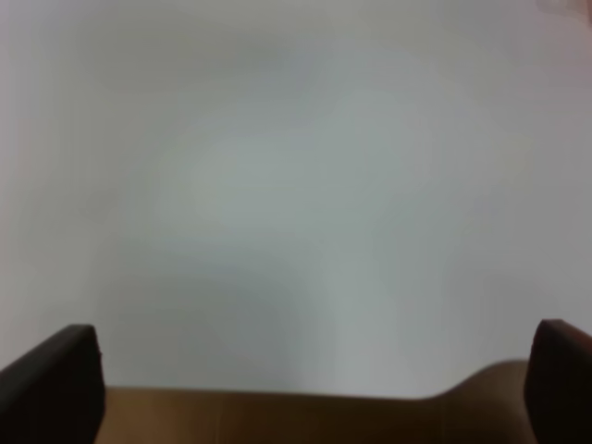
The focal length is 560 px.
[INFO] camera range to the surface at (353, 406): 34 centimetres
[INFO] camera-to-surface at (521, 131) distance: 39 centimetres
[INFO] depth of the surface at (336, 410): 33 centimetres
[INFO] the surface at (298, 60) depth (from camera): 40 centimetres
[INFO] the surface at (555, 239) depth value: 37 centimetres
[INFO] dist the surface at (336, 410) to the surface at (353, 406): 1 centimetre
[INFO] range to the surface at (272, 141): 38 centimetres
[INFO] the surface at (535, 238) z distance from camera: 37 centimetres
